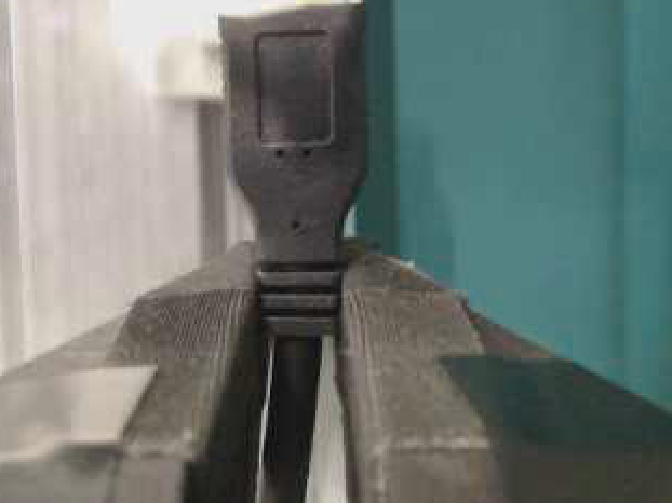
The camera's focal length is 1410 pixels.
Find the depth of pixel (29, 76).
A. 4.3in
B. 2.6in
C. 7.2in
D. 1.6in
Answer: C
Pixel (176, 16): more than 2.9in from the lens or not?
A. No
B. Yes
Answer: B
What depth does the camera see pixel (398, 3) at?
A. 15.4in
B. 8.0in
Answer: B
